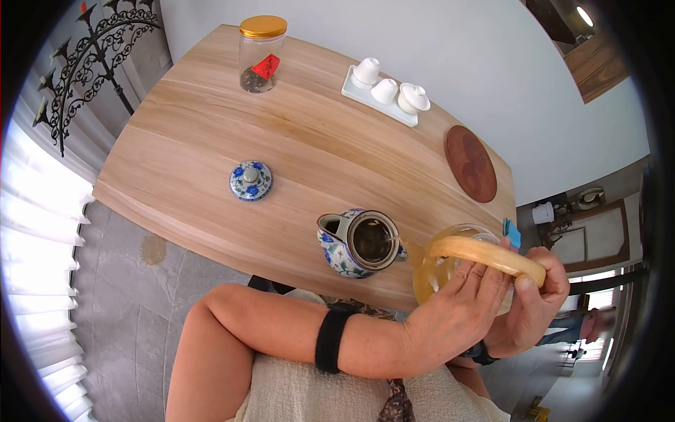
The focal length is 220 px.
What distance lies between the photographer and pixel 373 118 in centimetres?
45.9

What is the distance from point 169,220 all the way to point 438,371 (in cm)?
44.7

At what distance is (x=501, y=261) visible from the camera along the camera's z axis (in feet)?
0.426

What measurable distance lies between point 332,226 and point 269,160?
17.1 cm

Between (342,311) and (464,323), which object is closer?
(464,323)

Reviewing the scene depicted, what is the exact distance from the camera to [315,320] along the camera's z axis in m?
0.182

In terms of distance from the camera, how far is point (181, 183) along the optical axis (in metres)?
0.307

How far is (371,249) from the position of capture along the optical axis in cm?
31.2

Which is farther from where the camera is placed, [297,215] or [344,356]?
[297,215]

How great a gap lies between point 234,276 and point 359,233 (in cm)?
82.4

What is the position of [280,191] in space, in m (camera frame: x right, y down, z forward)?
(-0.079, -0.037, 0.360)

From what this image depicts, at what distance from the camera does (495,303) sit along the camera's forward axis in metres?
0.141

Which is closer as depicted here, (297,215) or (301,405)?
(301,405)

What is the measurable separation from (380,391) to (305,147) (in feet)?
1.296

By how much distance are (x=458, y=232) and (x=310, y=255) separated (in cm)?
23.0

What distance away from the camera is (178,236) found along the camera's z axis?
289 millimetres

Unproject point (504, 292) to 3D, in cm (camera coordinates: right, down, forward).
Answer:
(17.1, 7.6, 14.5)

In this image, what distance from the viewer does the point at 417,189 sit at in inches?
17.63

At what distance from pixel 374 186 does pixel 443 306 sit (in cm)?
29.5

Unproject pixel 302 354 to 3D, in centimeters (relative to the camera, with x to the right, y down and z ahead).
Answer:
(-2.3, 13.0, 16.7)

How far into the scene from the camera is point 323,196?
380 millimetres
